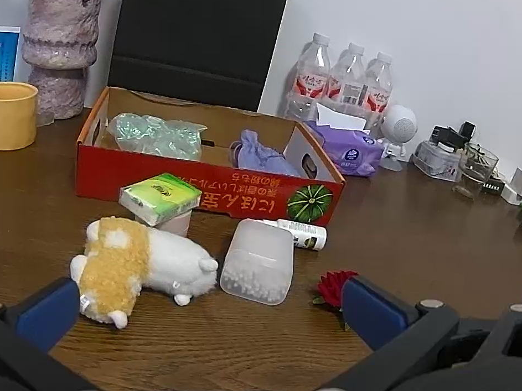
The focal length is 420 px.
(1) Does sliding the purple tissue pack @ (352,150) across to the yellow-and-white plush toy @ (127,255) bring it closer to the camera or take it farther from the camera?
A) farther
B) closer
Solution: B) closer
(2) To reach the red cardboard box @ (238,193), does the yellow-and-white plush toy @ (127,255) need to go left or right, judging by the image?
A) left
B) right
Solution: B) right
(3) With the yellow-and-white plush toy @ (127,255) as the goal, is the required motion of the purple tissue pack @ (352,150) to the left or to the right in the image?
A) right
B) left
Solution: B) left
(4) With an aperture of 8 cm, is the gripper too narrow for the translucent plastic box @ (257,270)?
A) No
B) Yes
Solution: A) No
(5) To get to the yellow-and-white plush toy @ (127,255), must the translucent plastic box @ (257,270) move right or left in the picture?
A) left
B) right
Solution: A) left
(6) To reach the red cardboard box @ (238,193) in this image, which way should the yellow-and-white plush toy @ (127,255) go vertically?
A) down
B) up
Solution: B) up
